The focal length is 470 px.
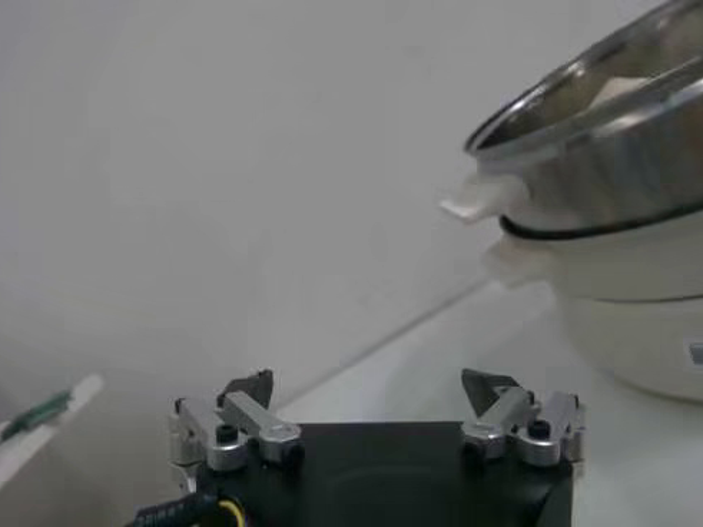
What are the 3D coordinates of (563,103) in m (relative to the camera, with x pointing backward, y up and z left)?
(-0.467, 0.158, -0.209)

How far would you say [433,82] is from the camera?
0.616m

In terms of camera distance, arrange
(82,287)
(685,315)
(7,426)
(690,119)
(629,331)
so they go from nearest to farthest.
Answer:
1. (690,119)
2. (685,315)
3. (629,331)
4. (7,426)
5. (82,287)

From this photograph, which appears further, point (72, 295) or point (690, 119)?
point (72, 295)

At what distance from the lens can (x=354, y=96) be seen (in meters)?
0.617

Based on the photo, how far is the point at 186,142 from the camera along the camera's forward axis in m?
0.621

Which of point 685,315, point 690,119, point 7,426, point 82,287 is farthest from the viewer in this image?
point 82,287

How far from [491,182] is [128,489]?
2.468 ft

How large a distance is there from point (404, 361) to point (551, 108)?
343mm

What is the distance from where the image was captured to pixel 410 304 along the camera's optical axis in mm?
693

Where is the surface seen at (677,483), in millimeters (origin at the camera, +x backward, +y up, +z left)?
(-285, -133, -198)

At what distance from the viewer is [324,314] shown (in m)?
0.691

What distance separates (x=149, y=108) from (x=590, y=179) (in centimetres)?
54.7

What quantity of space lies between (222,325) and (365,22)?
456 mm

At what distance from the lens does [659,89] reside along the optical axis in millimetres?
228

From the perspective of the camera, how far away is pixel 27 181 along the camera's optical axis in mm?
624

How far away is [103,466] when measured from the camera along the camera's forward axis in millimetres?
735

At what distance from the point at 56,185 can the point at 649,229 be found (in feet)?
2.228

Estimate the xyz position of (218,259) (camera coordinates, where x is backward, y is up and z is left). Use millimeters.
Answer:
(-663, 5, 189)

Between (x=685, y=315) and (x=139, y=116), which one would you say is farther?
(x=139, y=116)

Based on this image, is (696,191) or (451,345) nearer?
(696,191)

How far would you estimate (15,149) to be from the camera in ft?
2.013

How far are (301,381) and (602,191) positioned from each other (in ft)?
1.789
